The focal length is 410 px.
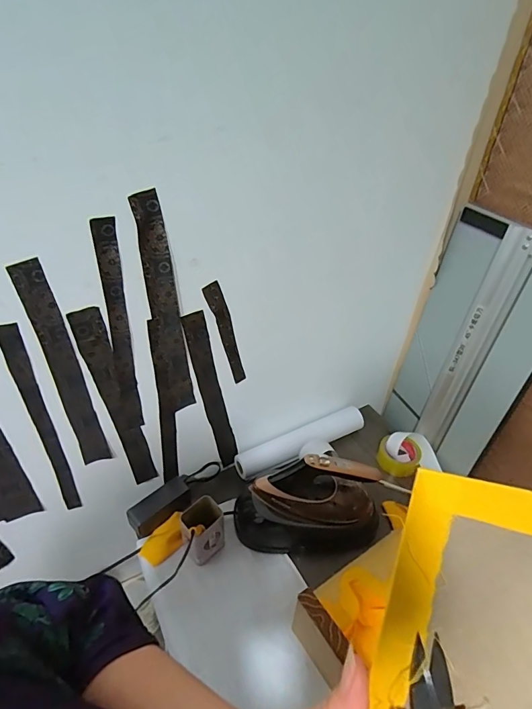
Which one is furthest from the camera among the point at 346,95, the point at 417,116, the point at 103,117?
the point at 417,116

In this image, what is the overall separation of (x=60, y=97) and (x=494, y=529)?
0.37m

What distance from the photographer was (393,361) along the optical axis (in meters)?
1.06

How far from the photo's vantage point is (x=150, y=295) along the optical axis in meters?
0.67

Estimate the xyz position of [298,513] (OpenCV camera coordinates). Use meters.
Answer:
(0.065, 0.317, 0.810)

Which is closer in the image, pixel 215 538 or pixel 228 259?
pixel 228 259

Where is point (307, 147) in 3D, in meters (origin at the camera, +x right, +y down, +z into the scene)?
(0.055, -0.277, 0.546)

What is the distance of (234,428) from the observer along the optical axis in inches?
37.23

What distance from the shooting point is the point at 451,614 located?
0.18m

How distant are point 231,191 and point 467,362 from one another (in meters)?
0.64

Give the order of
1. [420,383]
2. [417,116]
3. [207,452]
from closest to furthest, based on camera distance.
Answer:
[417,116]
[207,452]
[420,383]

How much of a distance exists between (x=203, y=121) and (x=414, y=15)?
1.011 ft

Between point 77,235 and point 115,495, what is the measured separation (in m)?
0.57

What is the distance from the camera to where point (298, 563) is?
0.83m

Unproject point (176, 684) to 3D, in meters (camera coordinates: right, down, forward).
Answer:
(-0.066, 0.245, 0.303)

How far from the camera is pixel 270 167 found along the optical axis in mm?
546

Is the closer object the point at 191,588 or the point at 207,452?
the point at 191,588

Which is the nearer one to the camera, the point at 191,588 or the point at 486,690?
the point at 486,690

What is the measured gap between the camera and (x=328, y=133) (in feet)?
1.79

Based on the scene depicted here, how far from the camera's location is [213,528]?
76.9 cm

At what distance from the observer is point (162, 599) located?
29.35 inches

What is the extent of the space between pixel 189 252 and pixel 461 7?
0.49 metres

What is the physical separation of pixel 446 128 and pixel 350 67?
30.9 cm
